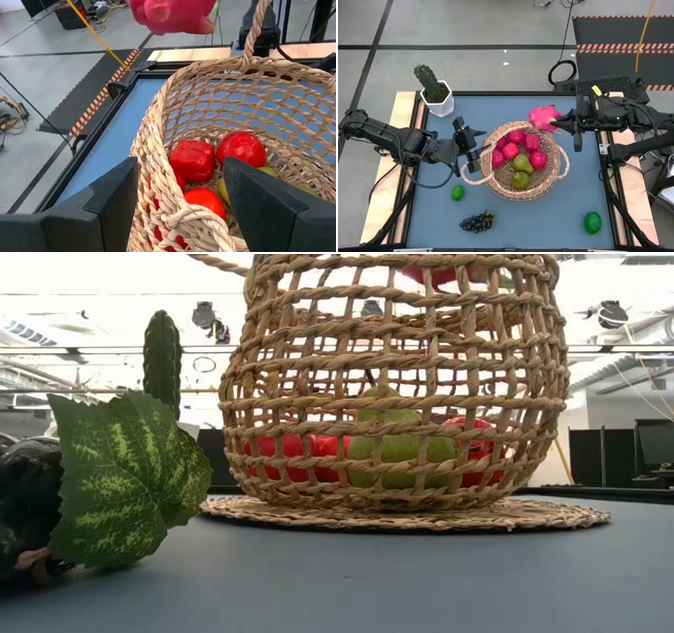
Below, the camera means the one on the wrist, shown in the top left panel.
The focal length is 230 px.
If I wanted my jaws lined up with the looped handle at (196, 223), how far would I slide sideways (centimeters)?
right: 1.8 cm
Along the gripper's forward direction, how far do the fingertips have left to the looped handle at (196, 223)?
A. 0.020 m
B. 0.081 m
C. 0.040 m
C. 0.040 m
